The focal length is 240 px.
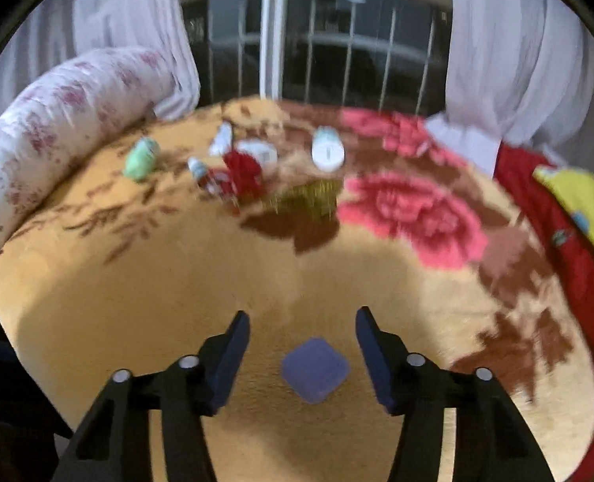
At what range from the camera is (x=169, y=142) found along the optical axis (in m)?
0.419

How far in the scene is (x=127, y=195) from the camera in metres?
0.284

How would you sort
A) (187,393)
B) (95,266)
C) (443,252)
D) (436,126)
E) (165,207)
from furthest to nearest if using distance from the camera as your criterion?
(436,126) > (165,207) > (443,252) > (95,266) > (187,393)

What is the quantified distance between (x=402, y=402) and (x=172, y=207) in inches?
11.74

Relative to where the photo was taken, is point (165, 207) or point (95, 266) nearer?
point (95, 266)

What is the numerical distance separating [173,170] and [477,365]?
1.397ft

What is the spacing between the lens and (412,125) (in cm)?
47.7

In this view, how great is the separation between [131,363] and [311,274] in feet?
0.518

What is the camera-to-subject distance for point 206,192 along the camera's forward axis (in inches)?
11.44

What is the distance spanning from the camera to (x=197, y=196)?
11.25 inches

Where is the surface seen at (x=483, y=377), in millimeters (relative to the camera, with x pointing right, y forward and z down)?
(67, 57, 48)

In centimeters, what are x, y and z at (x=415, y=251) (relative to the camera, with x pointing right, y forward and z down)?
(12.3, 23.1, 0.9)

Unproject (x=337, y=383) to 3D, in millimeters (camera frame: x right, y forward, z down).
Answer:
(21, 111, 75)

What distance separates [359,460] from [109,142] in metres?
0.692

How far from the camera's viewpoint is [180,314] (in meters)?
0.151

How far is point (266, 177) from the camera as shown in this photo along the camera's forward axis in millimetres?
314

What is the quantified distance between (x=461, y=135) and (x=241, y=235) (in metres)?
0.502

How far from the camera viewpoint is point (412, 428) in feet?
0.143

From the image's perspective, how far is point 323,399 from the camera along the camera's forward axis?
0.112m

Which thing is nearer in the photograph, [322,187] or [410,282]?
[410,282]

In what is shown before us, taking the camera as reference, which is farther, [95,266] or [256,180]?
[256,180]

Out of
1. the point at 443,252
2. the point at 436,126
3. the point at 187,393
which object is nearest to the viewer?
the point at 187,393

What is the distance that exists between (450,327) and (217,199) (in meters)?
0.278
